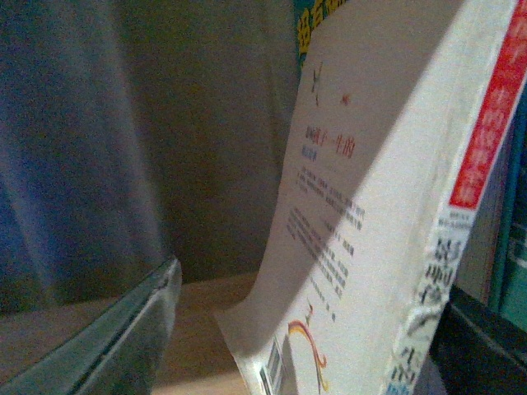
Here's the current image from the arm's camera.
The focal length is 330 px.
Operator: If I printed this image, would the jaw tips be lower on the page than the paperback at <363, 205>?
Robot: yes
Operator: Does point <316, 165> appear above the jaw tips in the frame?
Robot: yes
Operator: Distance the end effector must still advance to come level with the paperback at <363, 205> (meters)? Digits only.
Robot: 0.012
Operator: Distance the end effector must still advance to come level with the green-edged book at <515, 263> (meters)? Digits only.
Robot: 0.023
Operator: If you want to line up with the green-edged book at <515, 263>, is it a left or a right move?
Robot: right
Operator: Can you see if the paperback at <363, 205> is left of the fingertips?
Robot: no
